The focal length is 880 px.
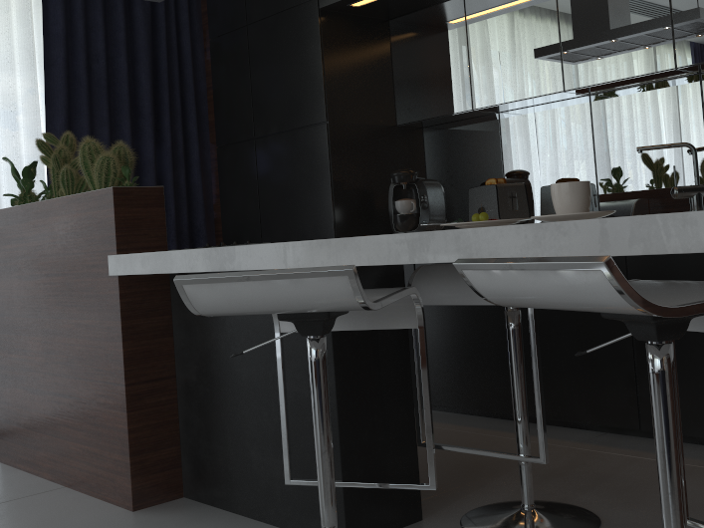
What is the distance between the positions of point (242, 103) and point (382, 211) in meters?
0.98

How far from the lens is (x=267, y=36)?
443 cm

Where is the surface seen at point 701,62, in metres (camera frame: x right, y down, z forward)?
(1.31, -0.76, 3.31)

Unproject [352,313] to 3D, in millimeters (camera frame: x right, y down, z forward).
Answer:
(-1, 113, 2048)

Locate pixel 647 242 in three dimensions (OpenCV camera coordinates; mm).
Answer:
(442, -33, 1335)

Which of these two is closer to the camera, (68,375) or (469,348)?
(68,375)

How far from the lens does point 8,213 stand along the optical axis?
319 cm

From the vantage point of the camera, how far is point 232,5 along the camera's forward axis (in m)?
4.63

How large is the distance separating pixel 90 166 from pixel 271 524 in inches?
48.2

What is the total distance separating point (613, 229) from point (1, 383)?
2.66m

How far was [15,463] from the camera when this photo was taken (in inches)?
129

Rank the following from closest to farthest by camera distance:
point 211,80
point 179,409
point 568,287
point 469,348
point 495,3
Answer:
point 568,287
point 179,409
point 469,348
point 495,3
point 211,80

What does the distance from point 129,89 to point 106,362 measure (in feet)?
7.26

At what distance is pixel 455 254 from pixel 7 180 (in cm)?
318

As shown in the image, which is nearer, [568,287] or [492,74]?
[568,287]

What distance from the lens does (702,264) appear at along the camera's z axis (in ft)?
9.46

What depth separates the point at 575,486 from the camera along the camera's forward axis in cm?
261

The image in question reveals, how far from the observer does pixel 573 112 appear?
3.95 meters

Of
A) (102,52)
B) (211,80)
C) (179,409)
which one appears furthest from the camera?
(211,80)

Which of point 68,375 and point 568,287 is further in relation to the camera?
point 68,375

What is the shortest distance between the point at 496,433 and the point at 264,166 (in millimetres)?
1918

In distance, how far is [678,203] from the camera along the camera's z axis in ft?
11.9

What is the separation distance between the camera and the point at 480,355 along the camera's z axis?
11.7ft
